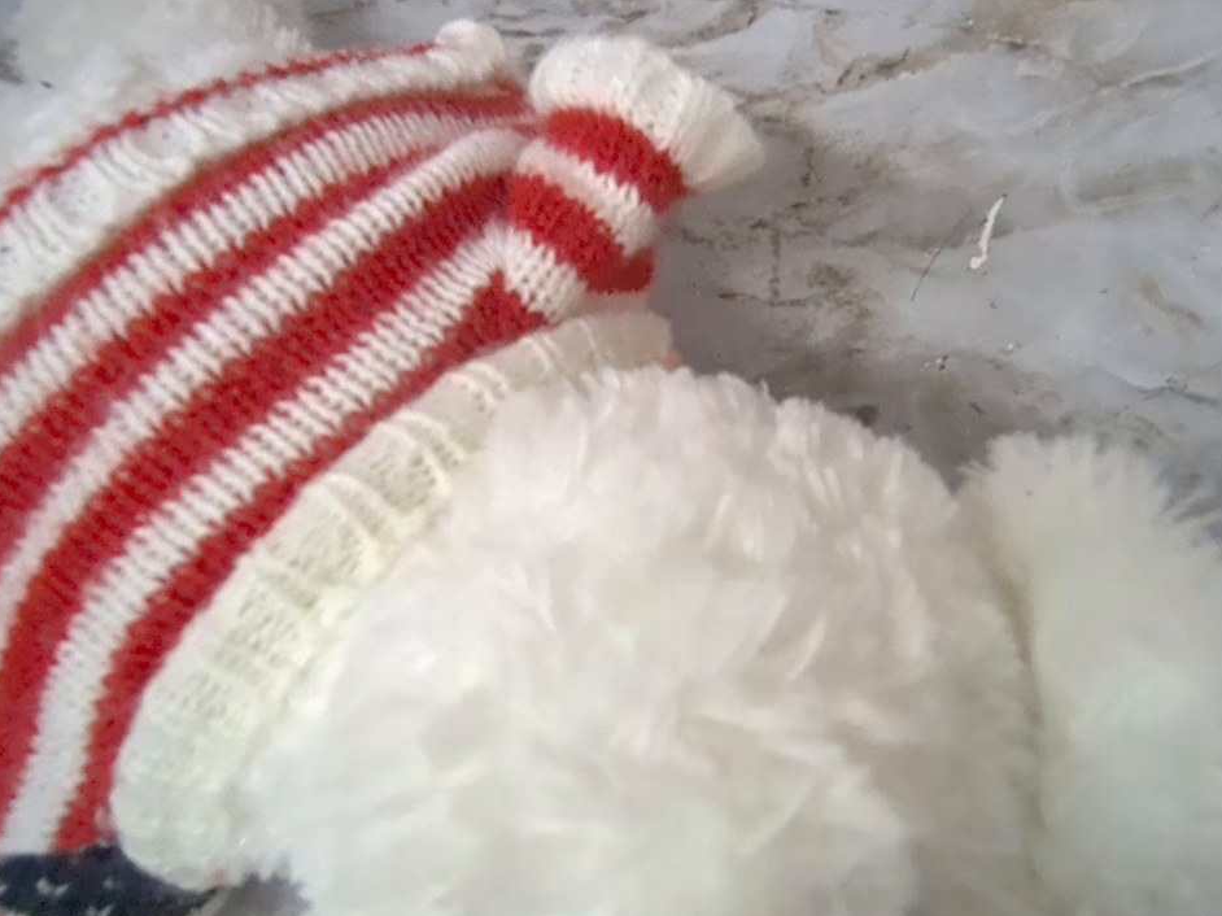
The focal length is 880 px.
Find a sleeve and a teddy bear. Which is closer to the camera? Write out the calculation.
Sleeve: pixel (637, 142), depth ≈ 12.9 cm
Teddy bear: pixel (758, 768), depth ≈ 7.1 cm
Depths: 7.1 < 12.9
Closer to the camera: teddy bear
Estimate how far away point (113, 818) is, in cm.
11.4
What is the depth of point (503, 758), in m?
0.079
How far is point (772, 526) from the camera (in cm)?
8.5
